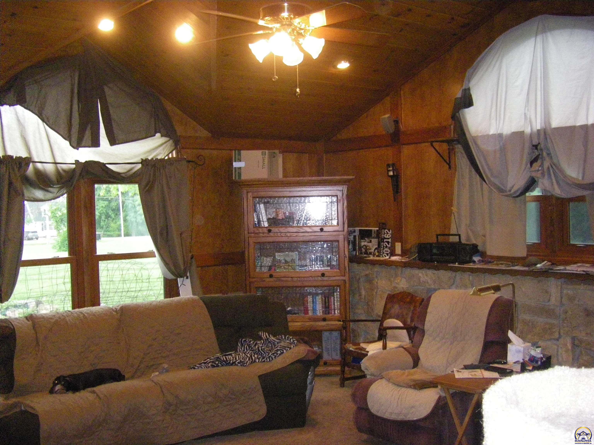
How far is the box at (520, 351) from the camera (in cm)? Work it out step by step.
Opposite edges: (507, 348), (530, 348)
Physical size ≈ 15.0 cm
Size in pixels = 530 - 507 = 23 px
Focal length ≈ 650 px
Distance from the camera = focal length × physical size / size in pixels = 650 × 15.0 / 23 = 423.9 cm
